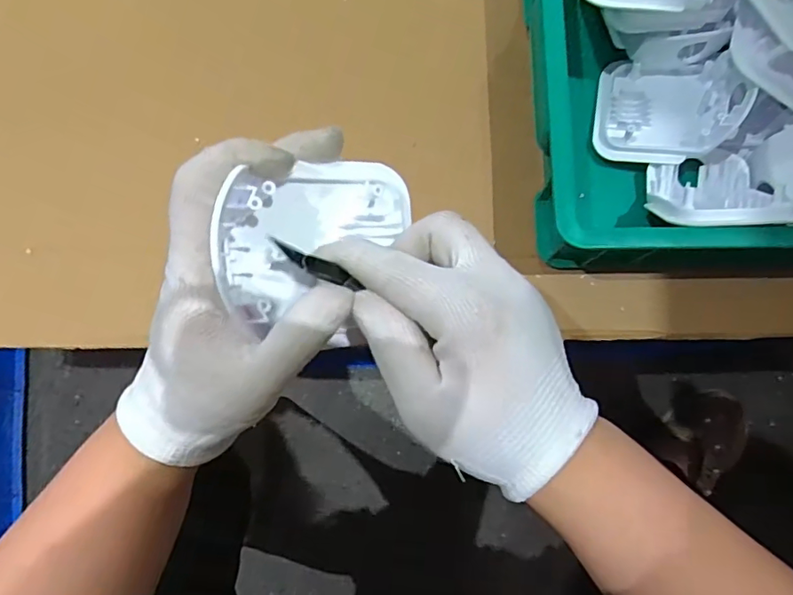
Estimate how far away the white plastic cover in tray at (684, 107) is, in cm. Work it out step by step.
Opposite edges: (594, 115), (755, 101)
True size ≈ 11.7 cm
Apparent size = sqrt((755 - 594)^2 + (115 - 101)^2) = 162 px
Focal length ≈ 530 px
Distance = focal length * true size / apparent size = 530 * 11.7 / 162 = 38.3 cm
